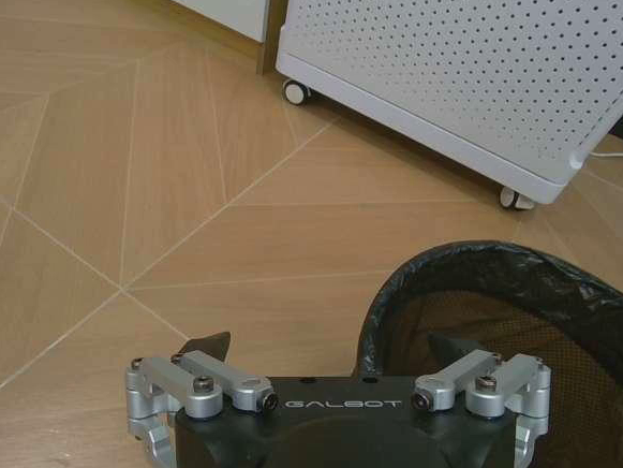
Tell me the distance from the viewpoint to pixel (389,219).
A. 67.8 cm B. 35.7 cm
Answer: A.
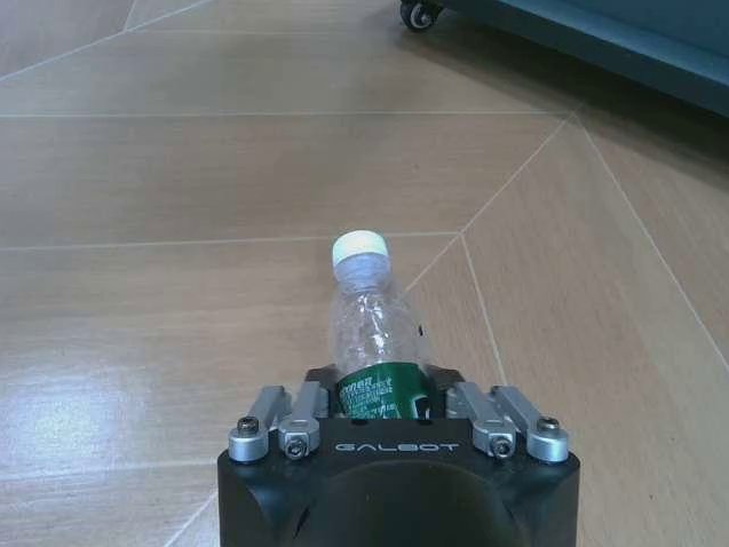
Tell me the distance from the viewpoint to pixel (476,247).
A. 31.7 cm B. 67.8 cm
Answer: A.
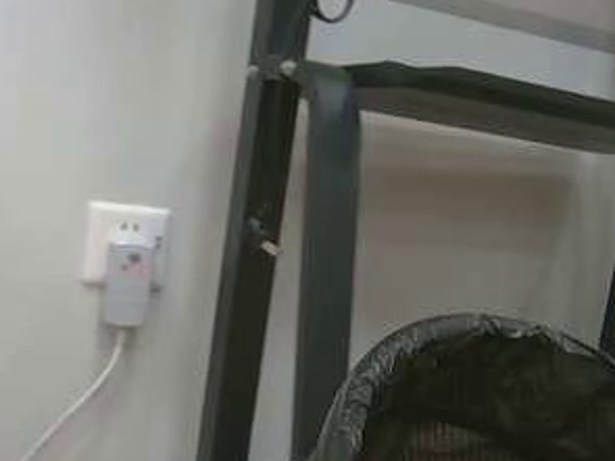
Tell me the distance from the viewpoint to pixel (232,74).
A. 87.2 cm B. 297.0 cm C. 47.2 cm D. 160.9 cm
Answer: A.
